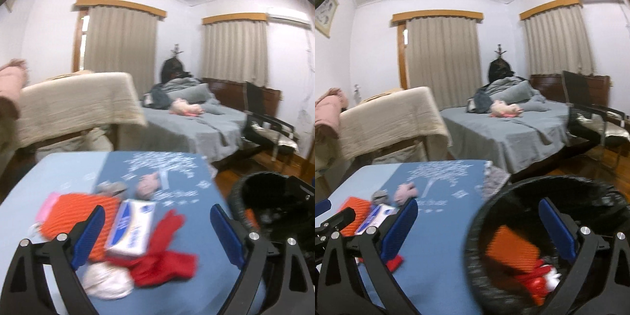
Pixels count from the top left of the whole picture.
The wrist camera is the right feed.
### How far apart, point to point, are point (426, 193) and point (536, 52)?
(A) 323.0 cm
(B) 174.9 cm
A

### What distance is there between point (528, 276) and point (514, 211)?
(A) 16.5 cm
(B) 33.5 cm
A

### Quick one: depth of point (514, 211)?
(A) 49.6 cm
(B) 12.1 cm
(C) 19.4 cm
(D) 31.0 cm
D

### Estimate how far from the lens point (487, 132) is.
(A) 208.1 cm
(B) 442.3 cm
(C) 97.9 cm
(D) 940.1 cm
C

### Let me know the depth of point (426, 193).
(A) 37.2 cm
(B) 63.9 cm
A

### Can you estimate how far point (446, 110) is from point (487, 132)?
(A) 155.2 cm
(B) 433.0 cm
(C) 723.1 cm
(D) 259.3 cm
A

